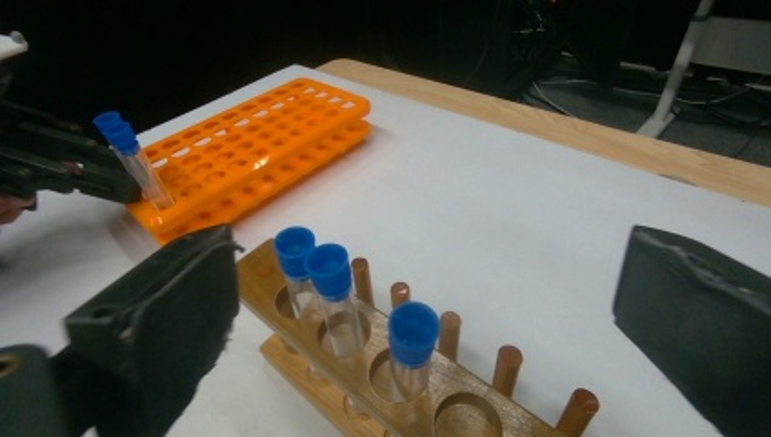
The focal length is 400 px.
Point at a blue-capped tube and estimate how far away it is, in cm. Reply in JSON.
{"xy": [413, 321], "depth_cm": 12.6}
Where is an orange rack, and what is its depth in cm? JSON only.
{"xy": [239, 157], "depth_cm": 35.6}
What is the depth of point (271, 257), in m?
0.205
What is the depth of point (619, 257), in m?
0.292
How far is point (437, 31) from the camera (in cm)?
152.0
